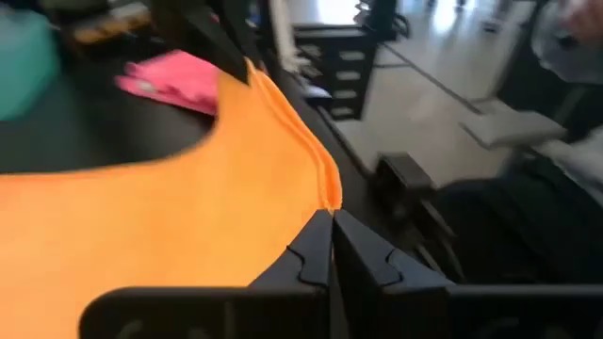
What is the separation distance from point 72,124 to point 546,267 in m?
0.667

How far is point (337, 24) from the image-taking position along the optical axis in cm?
60.6

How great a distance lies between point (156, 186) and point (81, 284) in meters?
0.090

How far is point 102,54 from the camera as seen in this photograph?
0.224 meters

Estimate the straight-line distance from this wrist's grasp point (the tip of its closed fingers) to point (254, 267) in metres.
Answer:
0.102

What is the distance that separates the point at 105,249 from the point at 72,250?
22mm

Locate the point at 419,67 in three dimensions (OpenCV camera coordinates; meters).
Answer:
(0.972, -0.886, 2.552)

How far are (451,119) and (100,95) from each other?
2.026 meters

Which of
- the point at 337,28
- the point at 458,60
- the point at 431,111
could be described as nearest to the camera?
the point at 337,28

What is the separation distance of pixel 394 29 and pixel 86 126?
0.560 m

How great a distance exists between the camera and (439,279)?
0.201ft

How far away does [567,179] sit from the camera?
1.775 feet

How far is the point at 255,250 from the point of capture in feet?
0.657

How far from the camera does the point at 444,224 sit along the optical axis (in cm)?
21.3

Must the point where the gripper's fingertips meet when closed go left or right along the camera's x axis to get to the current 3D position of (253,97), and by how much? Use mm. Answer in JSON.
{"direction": "left", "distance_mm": 43}

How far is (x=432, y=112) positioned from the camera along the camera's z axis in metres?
2.028

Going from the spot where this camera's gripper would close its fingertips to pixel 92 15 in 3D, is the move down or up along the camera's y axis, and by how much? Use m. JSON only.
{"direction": "up", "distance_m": 0.122}

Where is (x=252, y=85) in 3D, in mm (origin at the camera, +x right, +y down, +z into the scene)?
(-34, -58, 203)

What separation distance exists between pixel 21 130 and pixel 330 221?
390mm

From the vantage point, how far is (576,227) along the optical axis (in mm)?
473

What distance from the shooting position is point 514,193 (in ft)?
1.776

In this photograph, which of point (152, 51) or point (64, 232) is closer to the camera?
point (64, 232)

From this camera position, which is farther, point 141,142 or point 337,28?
point 337,28

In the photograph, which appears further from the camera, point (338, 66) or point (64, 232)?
point (338, 66)

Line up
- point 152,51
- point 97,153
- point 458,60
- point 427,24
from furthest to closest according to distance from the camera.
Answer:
point 427,24 → point 458,60 → point 152,51 → point 97,153

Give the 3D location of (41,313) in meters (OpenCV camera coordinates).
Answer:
(-0.159, 0.085, 0.184)

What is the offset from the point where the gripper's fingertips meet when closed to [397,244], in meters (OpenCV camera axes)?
(0.063, 0.038, 0.131)
